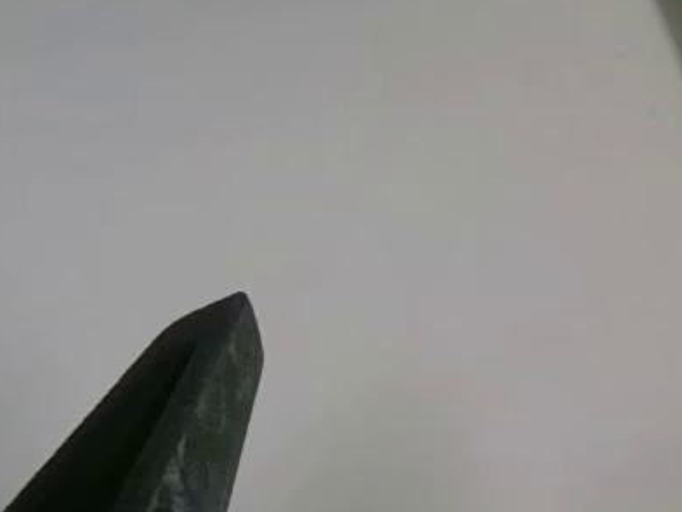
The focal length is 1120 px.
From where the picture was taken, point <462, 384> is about 11.3 inches away.
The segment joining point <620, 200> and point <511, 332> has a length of 1.9 inches.
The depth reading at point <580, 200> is 11.9 inches.
